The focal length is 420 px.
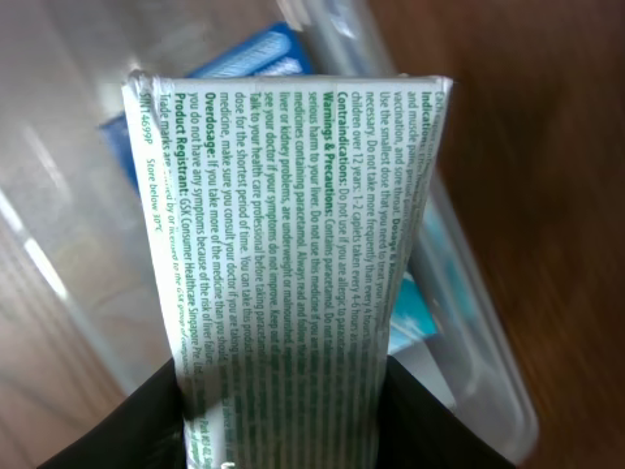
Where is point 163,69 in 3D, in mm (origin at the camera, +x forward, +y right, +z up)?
(218, -79, 87)

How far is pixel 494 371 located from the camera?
27.1cm

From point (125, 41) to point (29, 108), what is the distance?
67 millimetres

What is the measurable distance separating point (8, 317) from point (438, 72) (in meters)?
0.293

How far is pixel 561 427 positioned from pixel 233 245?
0.303 metres

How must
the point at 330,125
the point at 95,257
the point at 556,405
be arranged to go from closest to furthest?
the point at 330,125 < the point at 95,257 < the point at 556,405

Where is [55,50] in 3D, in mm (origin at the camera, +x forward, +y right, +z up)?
(213, -137, 98)

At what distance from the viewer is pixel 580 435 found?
11.24 inches

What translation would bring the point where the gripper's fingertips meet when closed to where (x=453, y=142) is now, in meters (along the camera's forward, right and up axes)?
(0.139, 0.083, 0.084)

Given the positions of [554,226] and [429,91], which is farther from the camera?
[554,226]

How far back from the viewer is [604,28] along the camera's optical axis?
0.221 meters

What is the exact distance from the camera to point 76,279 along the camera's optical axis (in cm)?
24.7

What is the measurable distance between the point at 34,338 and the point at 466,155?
284mm

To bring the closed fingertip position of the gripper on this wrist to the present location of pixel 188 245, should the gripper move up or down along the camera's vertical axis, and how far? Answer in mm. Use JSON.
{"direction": "up", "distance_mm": 33}

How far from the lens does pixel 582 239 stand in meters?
0.250

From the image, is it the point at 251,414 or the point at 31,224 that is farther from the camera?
the point at 31,224

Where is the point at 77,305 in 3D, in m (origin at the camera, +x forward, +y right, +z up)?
(0.252, -0.146, -0.044)

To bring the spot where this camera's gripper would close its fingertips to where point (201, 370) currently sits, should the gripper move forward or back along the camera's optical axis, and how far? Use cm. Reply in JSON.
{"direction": "back", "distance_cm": 2.1}

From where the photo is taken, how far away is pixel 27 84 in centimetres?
21.7

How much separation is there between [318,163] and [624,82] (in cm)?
23.8

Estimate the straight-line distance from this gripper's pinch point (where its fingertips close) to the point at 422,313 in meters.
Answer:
0.142

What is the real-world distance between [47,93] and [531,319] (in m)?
0.307

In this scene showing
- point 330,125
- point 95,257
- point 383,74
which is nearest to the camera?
point 330,125

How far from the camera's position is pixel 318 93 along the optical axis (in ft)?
0.203

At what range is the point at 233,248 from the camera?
0.226 feet

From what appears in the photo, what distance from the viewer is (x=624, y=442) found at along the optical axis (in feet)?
0.943

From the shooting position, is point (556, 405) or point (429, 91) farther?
point (556, 405)
